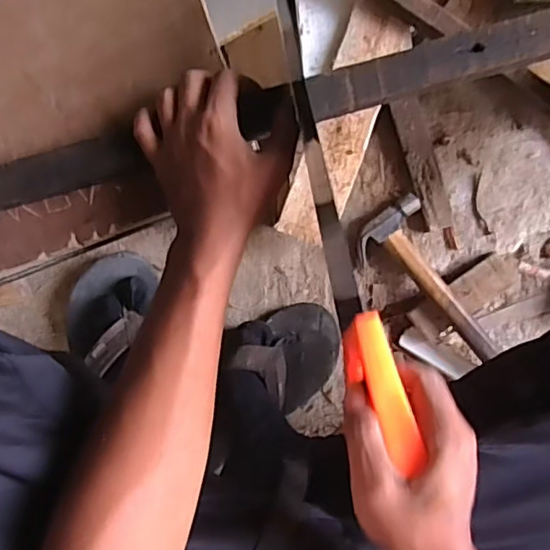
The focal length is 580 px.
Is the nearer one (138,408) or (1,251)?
(138,408)

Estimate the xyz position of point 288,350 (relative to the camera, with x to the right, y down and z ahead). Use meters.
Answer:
(0.011, 0.093, 0.672)

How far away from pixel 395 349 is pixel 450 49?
363mm

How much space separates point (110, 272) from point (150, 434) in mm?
375

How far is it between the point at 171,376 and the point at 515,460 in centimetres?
28.2

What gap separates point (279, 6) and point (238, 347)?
373 mm

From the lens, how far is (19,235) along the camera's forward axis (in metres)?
0.471

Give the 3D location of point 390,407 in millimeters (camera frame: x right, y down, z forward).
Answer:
(66, 80, 340)

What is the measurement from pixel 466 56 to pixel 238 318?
360 millimetres

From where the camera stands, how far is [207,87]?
440 millimetres

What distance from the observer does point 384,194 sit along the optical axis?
698 mm

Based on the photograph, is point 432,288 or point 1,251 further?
point 432,288

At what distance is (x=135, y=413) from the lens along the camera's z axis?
0.319 m

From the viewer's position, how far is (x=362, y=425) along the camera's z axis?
13.05 inches

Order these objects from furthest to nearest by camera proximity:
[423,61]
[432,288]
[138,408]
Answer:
1. [432,288]
2. [423,61]
3. [138,408]

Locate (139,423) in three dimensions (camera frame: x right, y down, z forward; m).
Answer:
(-0.078, 0.086, 0.315)

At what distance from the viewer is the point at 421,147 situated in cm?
69.1

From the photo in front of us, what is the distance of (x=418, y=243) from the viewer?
2.306 ft

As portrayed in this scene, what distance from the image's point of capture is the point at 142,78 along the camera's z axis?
1.573 ft

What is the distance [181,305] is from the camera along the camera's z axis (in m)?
0.368

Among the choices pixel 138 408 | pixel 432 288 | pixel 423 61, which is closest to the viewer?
pixel 138 408

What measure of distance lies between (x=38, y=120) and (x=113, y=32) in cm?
9.3
